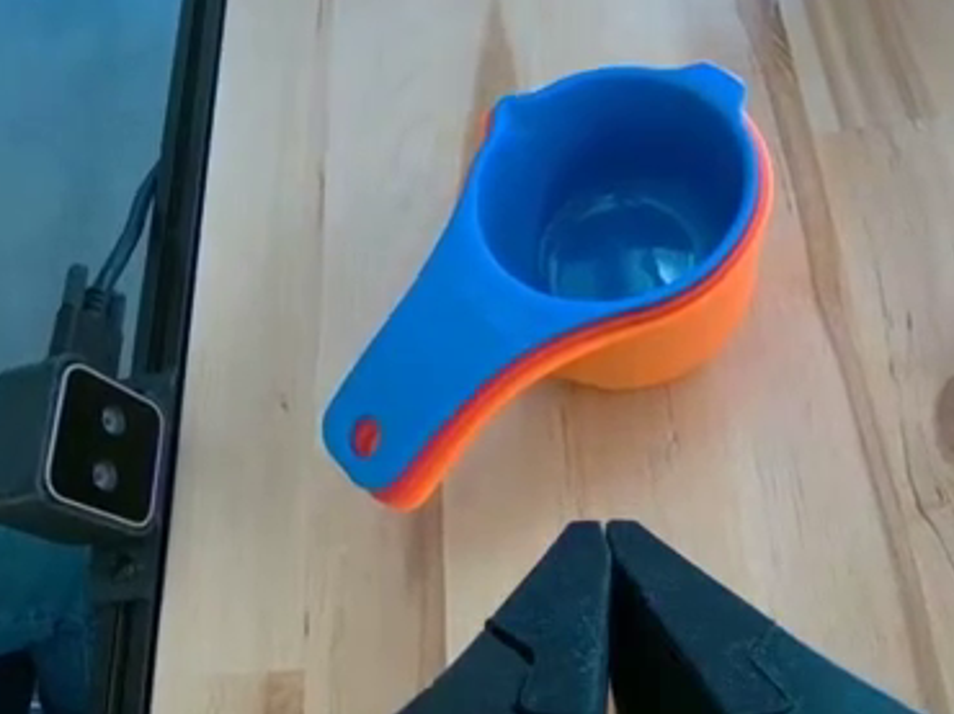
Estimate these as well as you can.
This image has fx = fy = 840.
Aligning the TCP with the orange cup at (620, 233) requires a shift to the right.
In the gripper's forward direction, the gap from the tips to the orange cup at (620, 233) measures 169 mm.
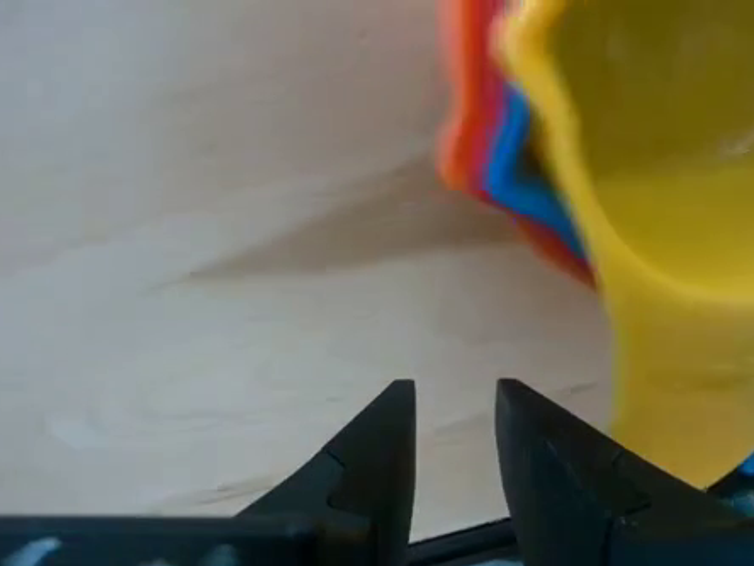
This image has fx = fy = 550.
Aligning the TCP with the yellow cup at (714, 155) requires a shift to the right.
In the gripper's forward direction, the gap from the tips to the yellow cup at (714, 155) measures 29 mm.
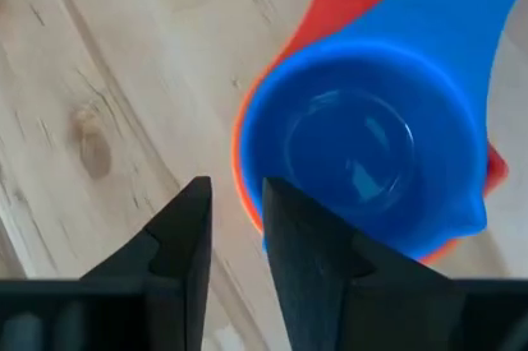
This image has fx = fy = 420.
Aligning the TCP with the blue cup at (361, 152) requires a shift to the right.
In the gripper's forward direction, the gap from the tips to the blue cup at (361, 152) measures 39 mm.
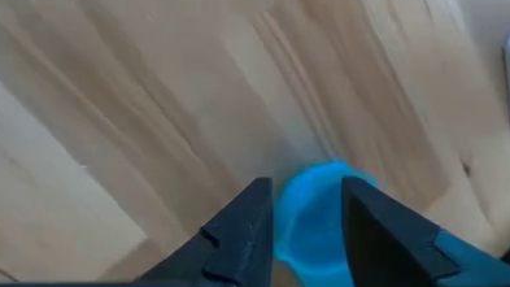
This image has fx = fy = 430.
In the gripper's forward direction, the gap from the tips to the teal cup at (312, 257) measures 91 mm.
